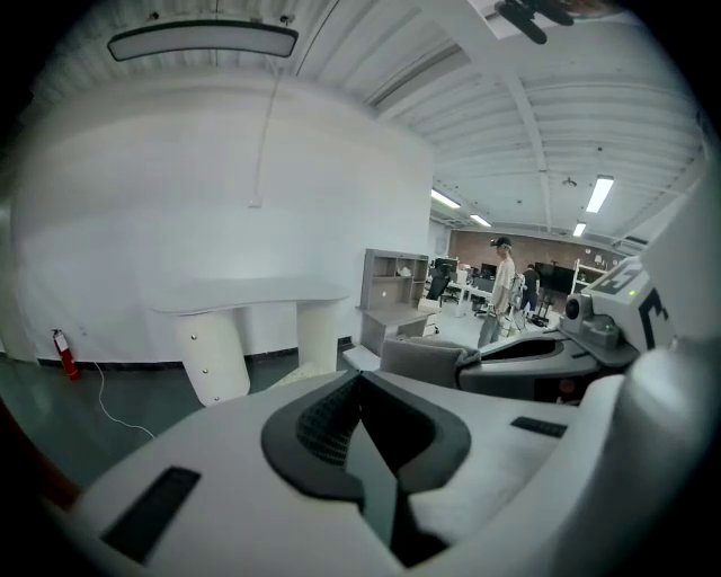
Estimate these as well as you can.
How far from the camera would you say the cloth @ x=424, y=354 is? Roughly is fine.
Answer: Somewhere near 14 centimetres.
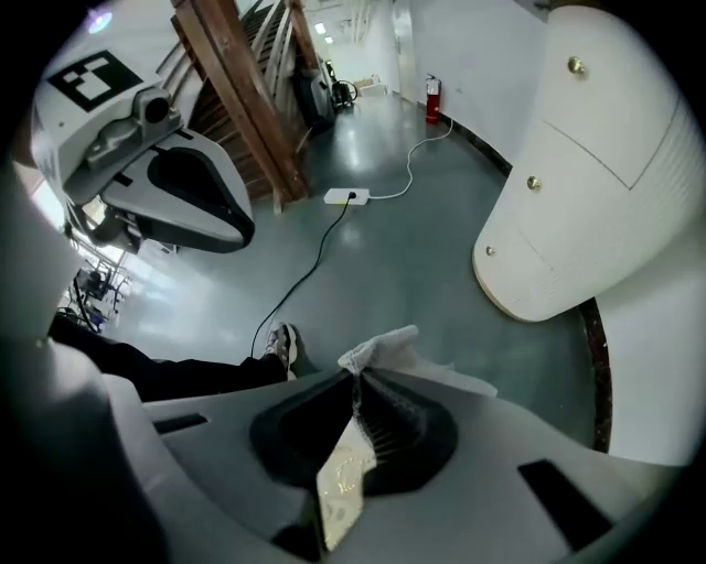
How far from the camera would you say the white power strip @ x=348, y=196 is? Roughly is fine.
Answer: Somewhere near 78 centimetres.
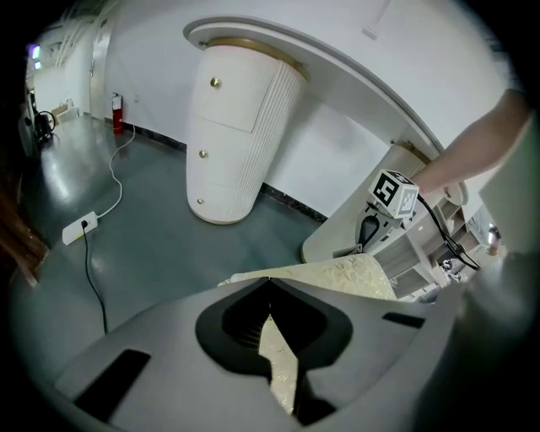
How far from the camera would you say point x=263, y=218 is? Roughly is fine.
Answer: Somewhere near 82 centimetres.
